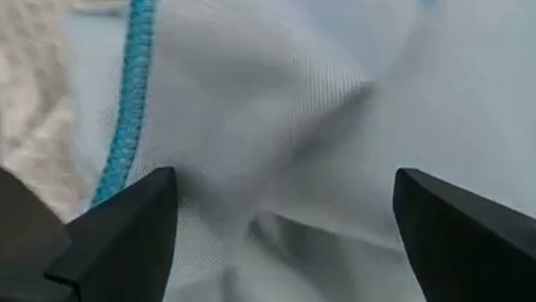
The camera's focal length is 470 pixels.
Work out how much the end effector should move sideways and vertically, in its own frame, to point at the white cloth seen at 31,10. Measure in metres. To line the gripper up with the white cloth seen at 31,10 in its own frame, it should move 0.081 metres to the left and 0.035 metres up.
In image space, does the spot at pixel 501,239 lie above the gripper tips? No.
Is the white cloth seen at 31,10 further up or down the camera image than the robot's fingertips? In the camera image, the white cloth seen at 31,10 appears further up.
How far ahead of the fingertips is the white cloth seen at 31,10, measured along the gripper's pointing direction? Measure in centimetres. 5.7 centimetres ahead.
